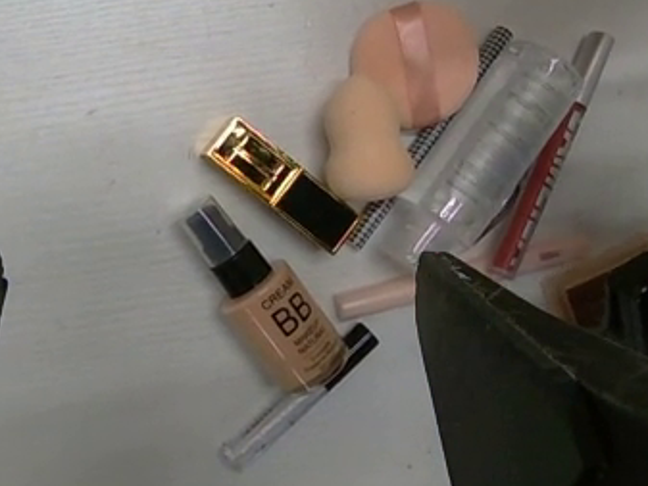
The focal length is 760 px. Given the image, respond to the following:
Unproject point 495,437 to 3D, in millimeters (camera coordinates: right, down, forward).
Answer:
(23, 27, 111)

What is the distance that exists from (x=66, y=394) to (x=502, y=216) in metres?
0.224

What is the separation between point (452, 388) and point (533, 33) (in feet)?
0.974

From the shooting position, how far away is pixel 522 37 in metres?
0.383

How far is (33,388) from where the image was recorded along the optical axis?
0.336 meters

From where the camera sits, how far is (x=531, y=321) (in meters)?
0.109

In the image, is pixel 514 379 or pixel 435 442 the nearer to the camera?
pixel 514 379

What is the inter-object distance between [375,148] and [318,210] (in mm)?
38

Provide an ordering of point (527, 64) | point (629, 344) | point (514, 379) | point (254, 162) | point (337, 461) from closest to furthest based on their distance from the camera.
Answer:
point (514, 379) < point (629, 344) < point (254, 162) < point (527, 64) < point (337, 461)

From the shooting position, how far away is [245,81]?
346mm

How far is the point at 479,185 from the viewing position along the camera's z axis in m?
0.346

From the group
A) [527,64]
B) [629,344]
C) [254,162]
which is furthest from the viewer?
[527,64]

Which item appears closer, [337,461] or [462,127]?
[462,127]

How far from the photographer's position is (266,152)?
33.4 cm

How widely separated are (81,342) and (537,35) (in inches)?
10.55

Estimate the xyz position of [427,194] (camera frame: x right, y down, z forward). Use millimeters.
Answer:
(46, -22, 347)

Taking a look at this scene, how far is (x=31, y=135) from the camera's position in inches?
12.67

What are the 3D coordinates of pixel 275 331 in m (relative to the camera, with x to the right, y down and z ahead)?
(-0.021, 0.038, 0.329)

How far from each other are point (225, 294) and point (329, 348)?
5.5cm

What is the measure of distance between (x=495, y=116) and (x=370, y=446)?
0.171m

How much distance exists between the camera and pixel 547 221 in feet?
1.309

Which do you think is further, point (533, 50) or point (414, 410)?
point (414, 410)

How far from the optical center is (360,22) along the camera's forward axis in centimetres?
35.8
